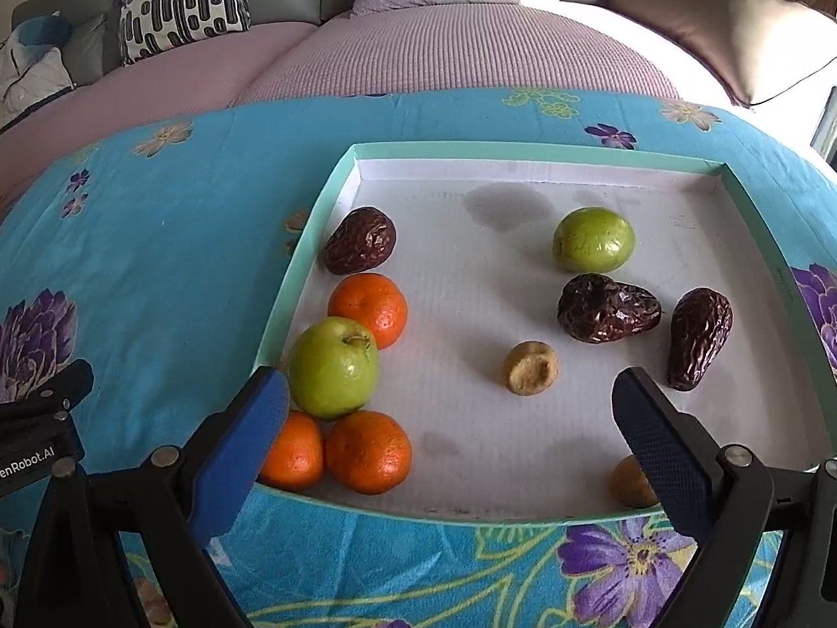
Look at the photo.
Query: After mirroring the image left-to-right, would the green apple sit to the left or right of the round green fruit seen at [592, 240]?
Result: right
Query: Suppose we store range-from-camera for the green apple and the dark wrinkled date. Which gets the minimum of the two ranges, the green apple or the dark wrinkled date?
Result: the green apple
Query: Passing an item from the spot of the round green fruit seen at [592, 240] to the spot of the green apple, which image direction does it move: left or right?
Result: left
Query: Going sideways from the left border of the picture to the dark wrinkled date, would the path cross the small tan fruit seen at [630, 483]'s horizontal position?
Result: no
